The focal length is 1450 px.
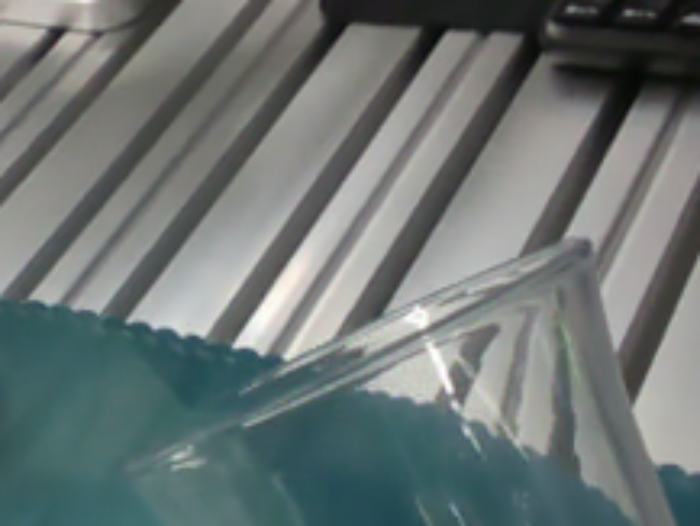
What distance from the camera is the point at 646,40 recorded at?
520mm

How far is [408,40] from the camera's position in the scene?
1.880ft

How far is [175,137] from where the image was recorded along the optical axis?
54.4cm

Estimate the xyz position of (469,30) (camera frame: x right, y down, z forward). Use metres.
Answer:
(0.044, -0.087, 0.571)

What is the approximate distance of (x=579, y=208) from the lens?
0.486m

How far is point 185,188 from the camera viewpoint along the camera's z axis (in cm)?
51.8

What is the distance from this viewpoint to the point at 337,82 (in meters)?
0.558

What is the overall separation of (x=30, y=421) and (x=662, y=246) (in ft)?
0.648

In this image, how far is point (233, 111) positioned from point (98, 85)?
0.065 metres

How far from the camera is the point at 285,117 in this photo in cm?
54.4

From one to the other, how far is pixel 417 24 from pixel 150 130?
0.365 feet

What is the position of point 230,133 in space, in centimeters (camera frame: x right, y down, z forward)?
(-4.4, -4.8, 54.1)

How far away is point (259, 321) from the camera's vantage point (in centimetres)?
45.9

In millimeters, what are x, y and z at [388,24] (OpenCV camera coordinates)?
(14, -92, 582)

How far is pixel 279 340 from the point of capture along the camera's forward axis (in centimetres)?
45.1
